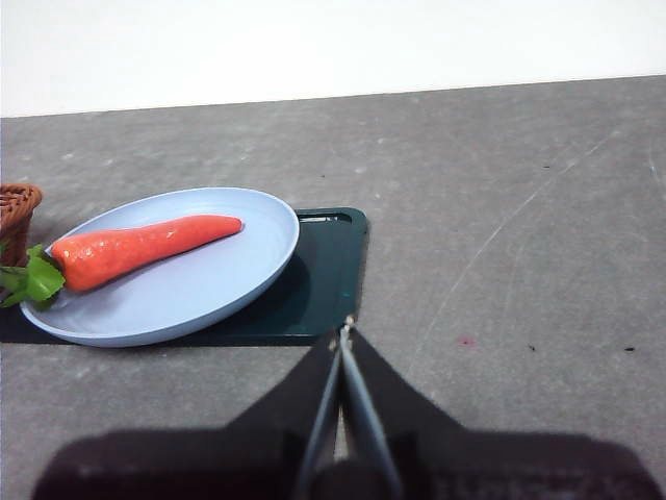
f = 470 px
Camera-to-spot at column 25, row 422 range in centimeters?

27.3

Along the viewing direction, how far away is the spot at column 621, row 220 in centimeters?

37.4

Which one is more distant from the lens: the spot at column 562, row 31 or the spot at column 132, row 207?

spot at column 562, row 31

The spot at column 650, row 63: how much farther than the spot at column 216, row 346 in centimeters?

34.4

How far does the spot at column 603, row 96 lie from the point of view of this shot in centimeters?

61.1

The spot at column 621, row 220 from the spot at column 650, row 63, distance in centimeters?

42.5

